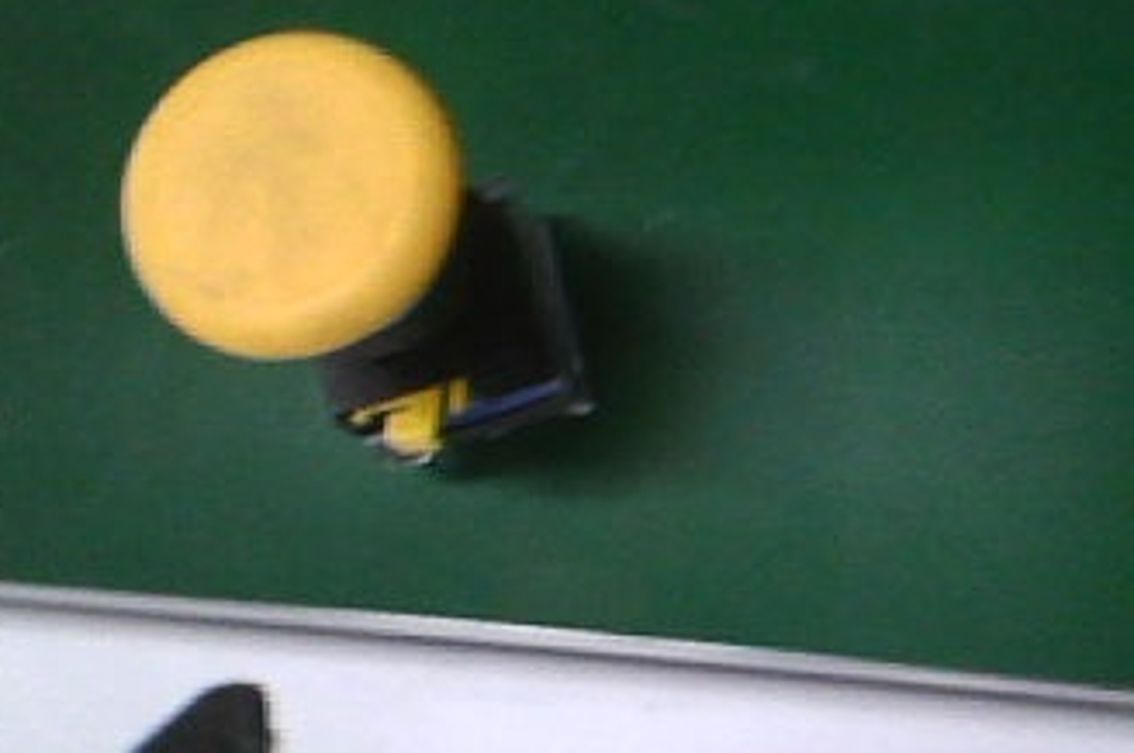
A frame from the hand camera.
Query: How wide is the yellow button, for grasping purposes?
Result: 3.7 centimeters
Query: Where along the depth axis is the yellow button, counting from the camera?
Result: 18.3 centimeters
